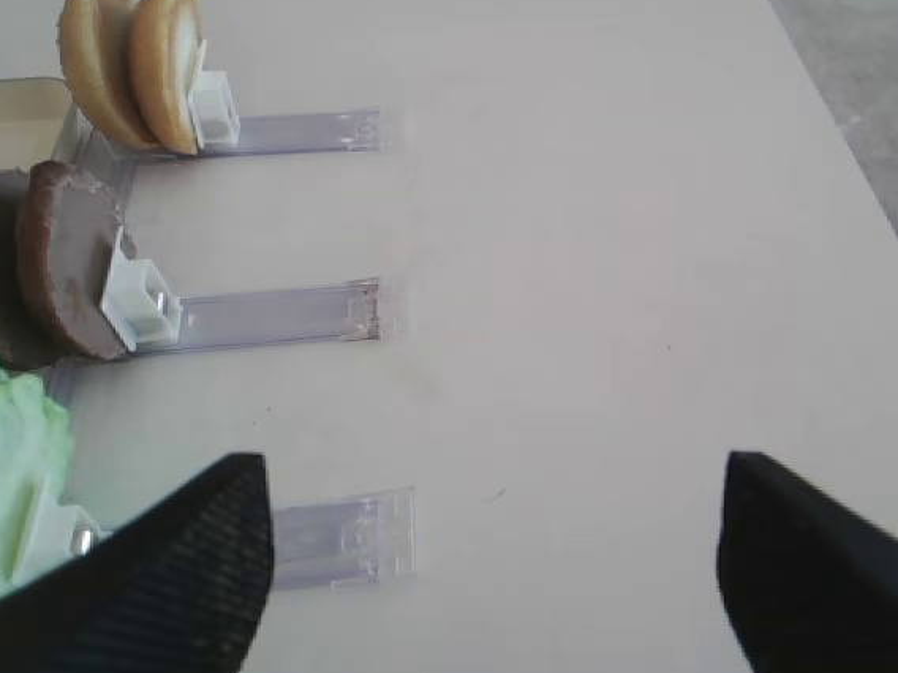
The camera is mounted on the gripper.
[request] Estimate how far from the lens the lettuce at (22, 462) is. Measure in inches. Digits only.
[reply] 11.3
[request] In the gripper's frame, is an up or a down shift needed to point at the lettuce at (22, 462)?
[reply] down
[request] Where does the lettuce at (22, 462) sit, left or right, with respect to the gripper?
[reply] left
